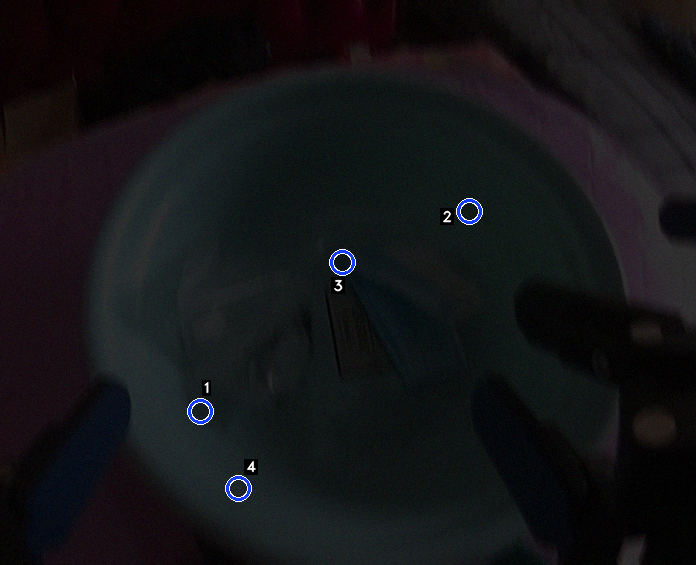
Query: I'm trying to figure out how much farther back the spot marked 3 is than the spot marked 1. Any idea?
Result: 7.6 cm
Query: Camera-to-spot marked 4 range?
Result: 14.6 cm
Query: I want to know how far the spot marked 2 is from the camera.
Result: 26.4 cm
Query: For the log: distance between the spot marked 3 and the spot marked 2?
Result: 9.2 cm
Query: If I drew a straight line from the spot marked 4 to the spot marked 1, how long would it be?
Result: 5.7 cm
